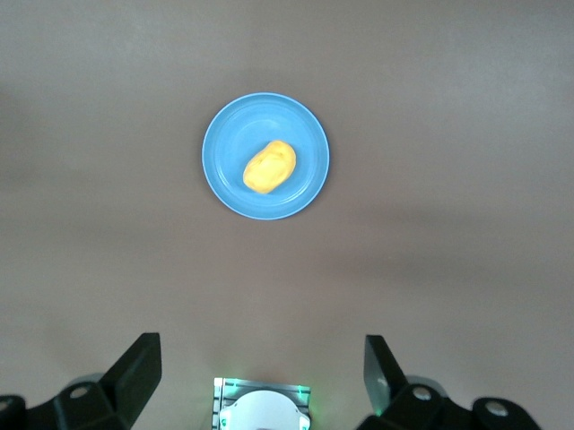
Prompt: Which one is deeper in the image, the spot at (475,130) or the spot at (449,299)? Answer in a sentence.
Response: It's the spot at (449,299).

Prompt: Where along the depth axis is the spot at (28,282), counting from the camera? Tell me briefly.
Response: About 631 millimetres.

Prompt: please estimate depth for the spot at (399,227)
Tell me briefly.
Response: Maybe 596 millimetres.

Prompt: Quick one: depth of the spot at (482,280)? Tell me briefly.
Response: Somewhere near 621 millimetres.

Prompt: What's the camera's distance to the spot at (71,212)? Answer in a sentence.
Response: I'd estimate 593 millimetres.

